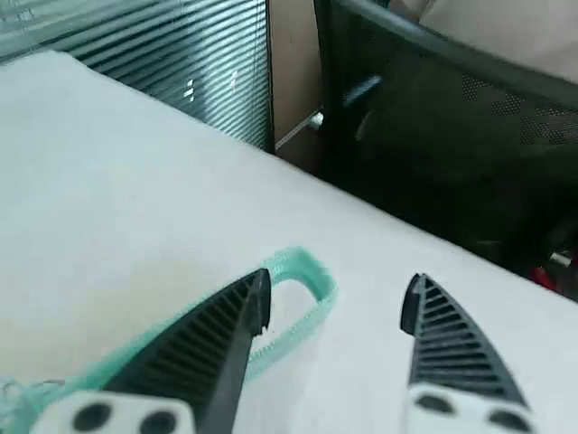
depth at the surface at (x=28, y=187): 43.8 cm.
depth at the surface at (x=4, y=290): 36.0 cm.
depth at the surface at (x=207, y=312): 11.0 cm.
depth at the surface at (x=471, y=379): 8.7 cm.
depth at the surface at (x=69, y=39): 68.4 cm.
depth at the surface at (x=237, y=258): 41.3 cm.
